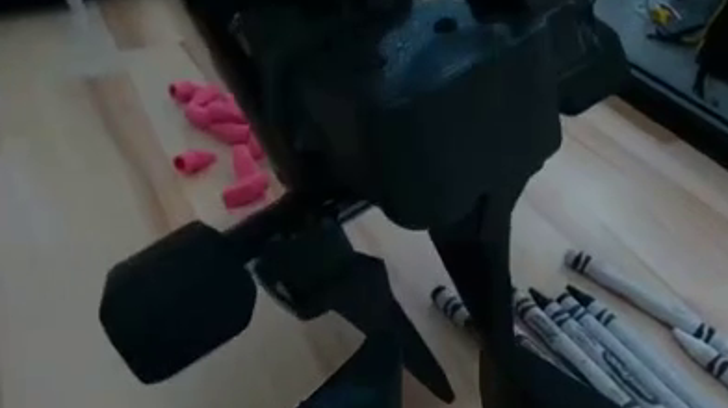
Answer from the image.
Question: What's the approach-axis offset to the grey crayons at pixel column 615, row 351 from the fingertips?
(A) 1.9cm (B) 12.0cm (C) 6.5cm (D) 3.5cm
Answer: (B)

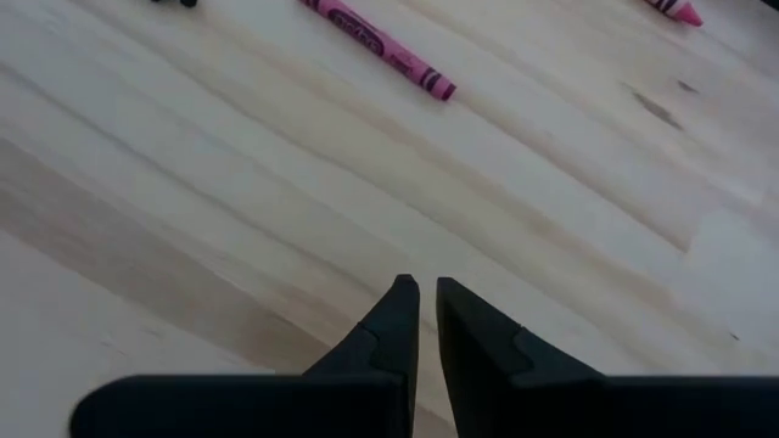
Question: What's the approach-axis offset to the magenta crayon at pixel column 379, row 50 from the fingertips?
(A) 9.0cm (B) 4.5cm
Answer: (A)

